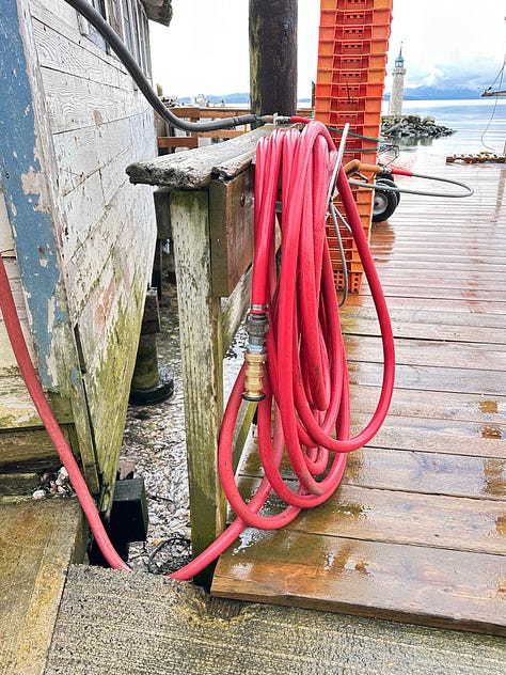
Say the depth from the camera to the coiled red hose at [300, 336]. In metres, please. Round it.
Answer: 2.1 m
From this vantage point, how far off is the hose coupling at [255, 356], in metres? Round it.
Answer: 1.9 m
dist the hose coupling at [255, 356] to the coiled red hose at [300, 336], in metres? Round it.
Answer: 0.2 m
